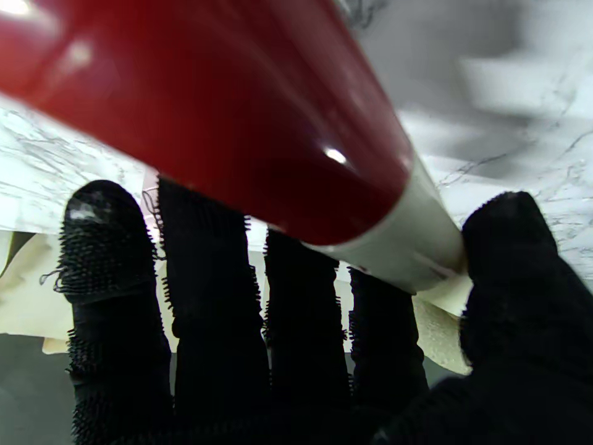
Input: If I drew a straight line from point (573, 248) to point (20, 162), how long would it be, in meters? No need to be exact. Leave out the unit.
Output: 0.57
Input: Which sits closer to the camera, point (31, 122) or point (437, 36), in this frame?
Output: point (437, 36)
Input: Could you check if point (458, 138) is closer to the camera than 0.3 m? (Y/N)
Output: Y
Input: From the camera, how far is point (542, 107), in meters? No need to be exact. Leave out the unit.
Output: 0.14
